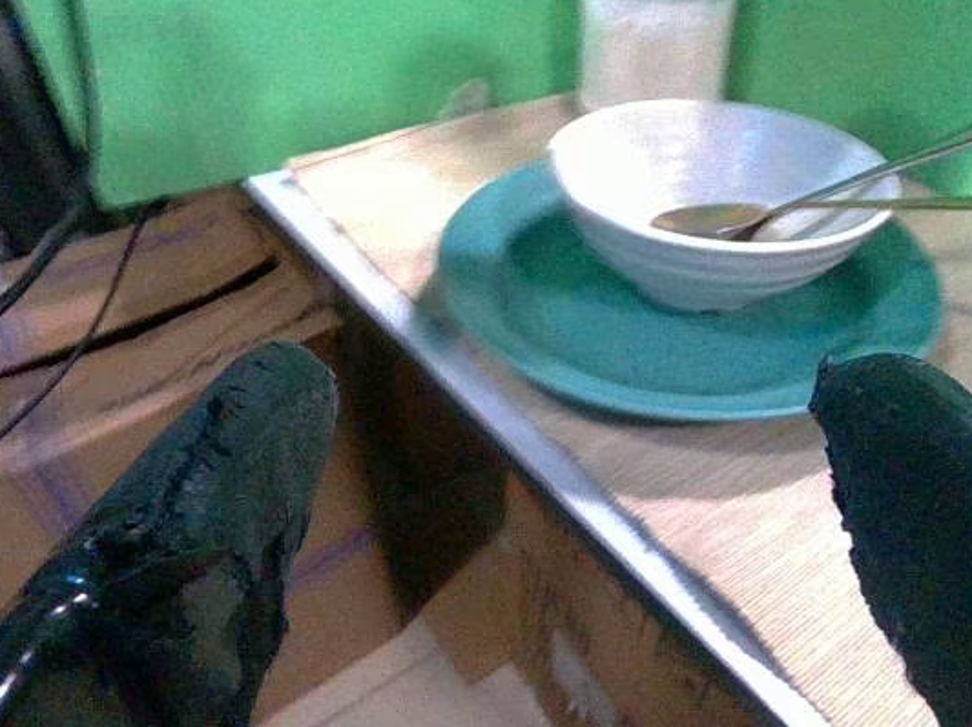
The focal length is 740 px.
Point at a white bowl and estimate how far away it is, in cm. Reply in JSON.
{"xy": [630, 161], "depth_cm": 37.7}
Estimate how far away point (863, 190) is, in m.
0.309
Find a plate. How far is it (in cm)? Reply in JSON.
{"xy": [529, 292], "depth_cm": 35.2}
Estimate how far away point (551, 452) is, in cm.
28.7
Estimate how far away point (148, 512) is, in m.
0.063
